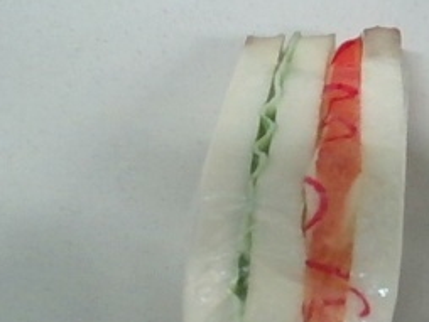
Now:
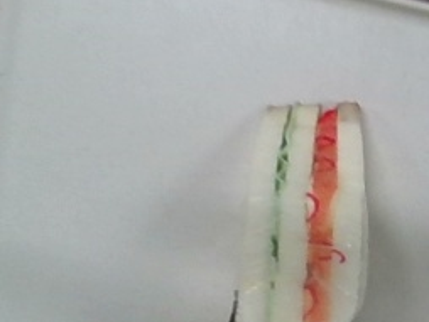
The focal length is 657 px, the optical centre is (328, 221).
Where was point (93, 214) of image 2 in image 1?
[22, 203]
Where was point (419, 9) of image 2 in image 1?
out of view
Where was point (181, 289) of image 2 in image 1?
[150, 307]
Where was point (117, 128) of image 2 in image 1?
[49, 78]
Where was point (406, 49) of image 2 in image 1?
out of view
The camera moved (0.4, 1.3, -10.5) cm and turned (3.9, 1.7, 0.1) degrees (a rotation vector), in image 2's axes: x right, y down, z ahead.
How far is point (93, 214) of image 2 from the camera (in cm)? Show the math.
Match in image 1: (22, 203)
Lens distortion: small
Corrected for the turn = (22, 203) rotated by (-3.9, -1.7, -0.1) degrees = (-2, 248)
Parallax in x = -2 − 93 = -95 px
Pixels from centre = -2 − 328 = -330 px
Depth = (focal length × move right − pixels from centre × move ahead) ÷ parallax = (657 × 0.4 − (-330) × (-10.5)) ÷ (-95) = (262.8 − 3465) ÷ (-95) = -3202.2 ÷ (-95) = 33.7 cm
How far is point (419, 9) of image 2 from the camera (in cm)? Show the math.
Match in image 1: out of view, so can't triangulate
Depth by eye ≈ 31.1 cm
